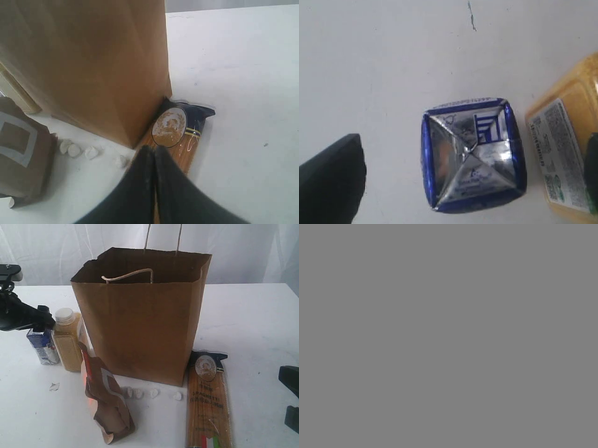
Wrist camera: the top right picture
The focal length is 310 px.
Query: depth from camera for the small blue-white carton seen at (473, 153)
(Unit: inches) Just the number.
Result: 5.8
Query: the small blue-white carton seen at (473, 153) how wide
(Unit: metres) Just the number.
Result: 0.049
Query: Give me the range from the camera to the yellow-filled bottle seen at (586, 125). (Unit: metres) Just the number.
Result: 0.127
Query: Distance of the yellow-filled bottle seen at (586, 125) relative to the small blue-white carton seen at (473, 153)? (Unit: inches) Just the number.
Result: 2.1
